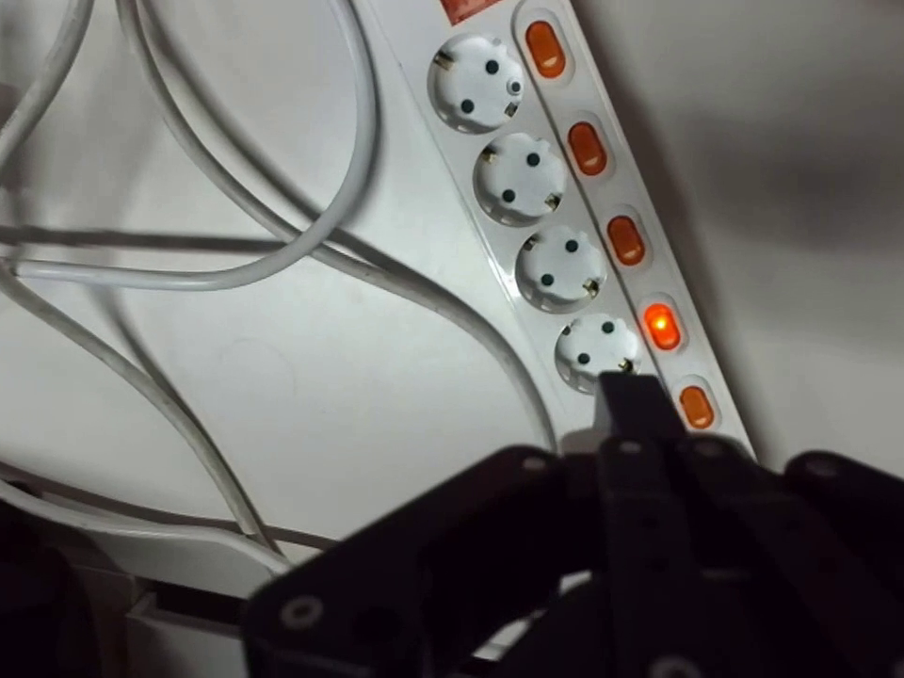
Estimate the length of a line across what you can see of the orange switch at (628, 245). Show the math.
True span ≈ 2.2 cm
Endpoints: (616, 217), (636, 263)
Span in the image = √((636 − 616)² + (263 − 217)²) = 50 px
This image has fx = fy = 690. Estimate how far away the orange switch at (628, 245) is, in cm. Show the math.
Distance = focal length × true span ÷ span in the image = 690 × 2.2 ÷ 50 = 30.4 cm
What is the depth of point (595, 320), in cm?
31.9
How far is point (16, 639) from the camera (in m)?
0.364
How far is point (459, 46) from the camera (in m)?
0.283
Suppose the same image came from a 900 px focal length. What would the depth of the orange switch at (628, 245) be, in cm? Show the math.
Distance = focal length × true span ÷ span in the image = 900 × 2.2 ÷ 50 = 39.6 cm
